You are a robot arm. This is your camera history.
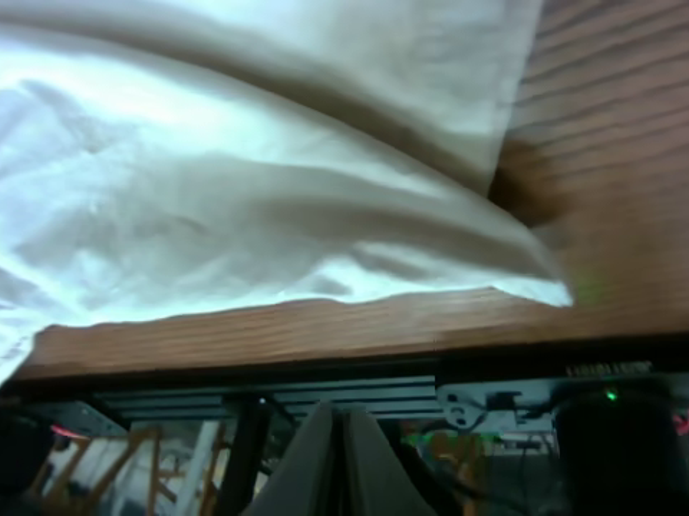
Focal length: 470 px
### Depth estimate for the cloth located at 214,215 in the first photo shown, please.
Roughly 218 millimetres.

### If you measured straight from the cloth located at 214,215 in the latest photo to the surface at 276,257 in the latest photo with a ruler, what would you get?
Roughly 36 millimetres.

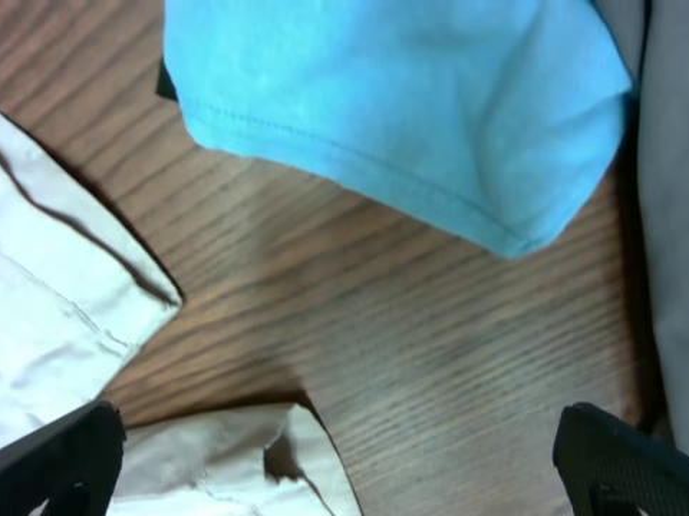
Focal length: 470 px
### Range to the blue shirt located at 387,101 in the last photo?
Roughly 156 millimetres.

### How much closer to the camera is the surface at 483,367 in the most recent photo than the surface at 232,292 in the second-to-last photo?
34 millimetres.

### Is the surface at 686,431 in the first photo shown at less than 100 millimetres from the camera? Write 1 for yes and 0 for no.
0

